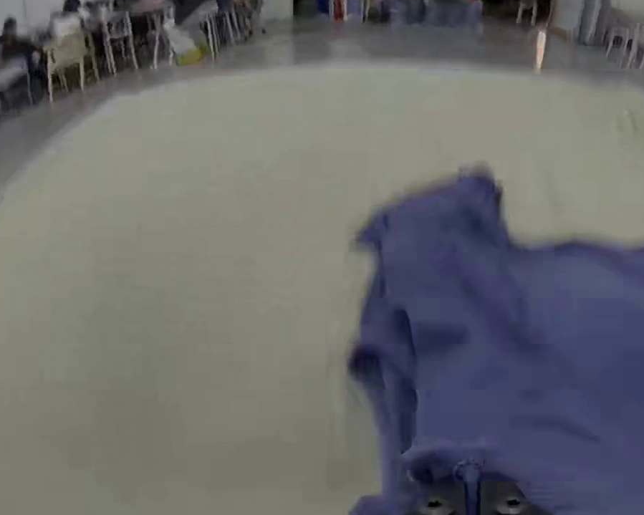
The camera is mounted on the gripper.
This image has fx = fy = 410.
Input: Check whether the distance from the camera to the spot at pixel (342, 437) is below 600 millimetres. True or false?
Output: true
Input: Estimate the camera's range to the spot at pixel (281, 490). Tell me briefly.
Output: The z-distance from the camera to the spot at pixel (281, 490) is 257 millimetres.
Input: From this vantage point, how far off is the spot at pixel (509, 84)? Tell me briefly.
Output: The estimated depth of the spot at pixel (509, 84) from the camera is 962 millimetres.
Input: Camera distance of the spot at pixel (255, 107)? Tell me briefly.
Output: In camera coordinates, the spot at pixel (255, 107) has a depth of 900 millimetres.
Input: Of the spot at pixel (220, 259) and the spot at pixel (411, 54), is the latter farther from the camera? True or false?
Output: true
